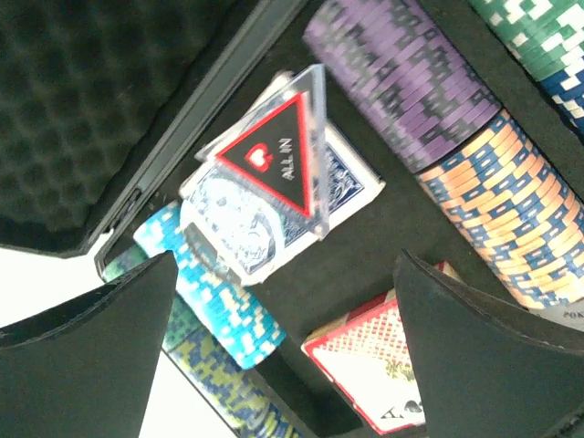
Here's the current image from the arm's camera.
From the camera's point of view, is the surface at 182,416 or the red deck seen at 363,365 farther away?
The surface at 182,416

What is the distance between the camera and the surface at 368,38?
13.6 centimeters

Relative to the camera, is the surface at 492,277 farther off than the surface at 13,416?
Yes

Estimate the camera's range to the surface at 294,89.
15.6 centimeters

